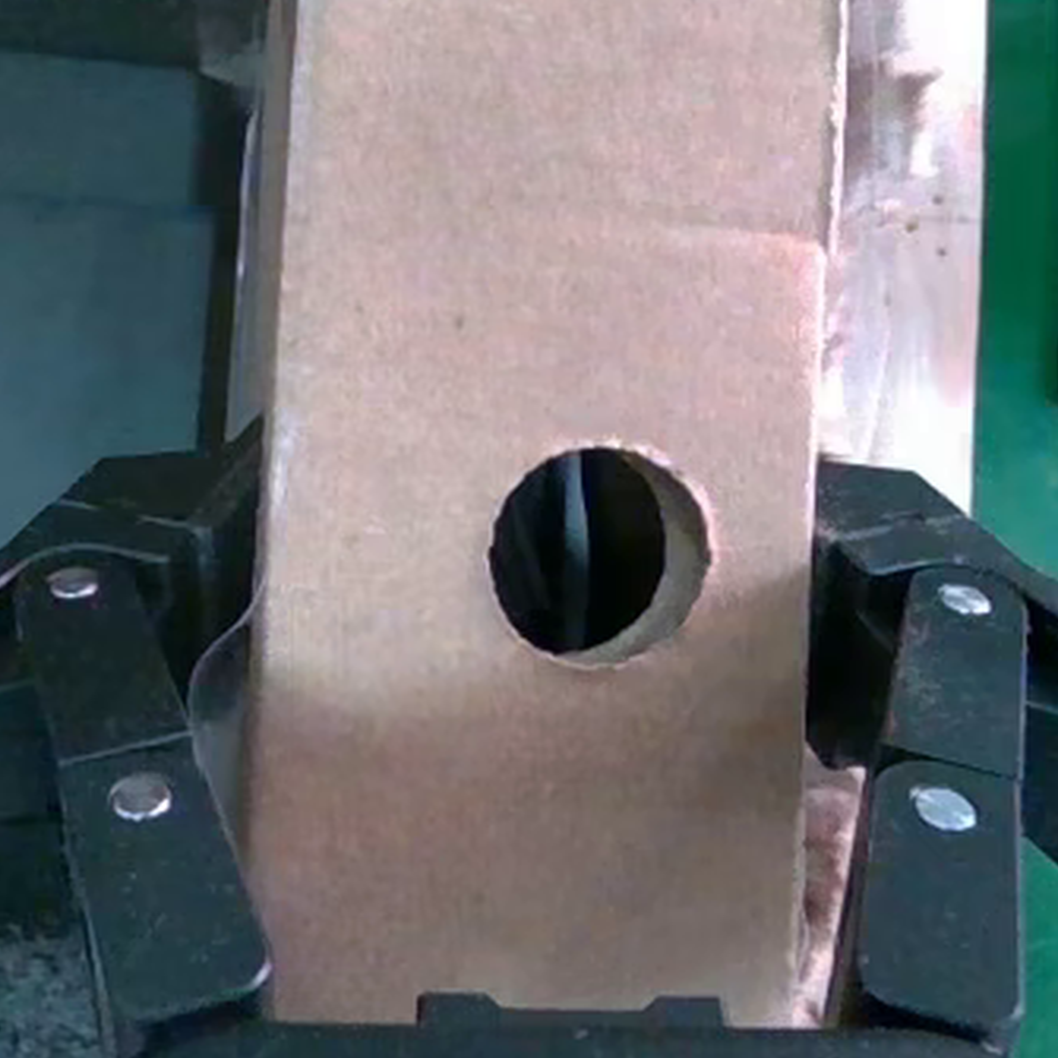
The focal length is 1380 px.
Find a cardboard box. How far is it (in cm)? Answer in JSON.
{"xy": [557, 48], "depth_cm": 12.7}
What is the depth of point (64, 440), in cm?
40.7
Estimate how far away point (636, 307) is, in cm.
12.7
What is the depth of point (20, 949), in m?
0.298
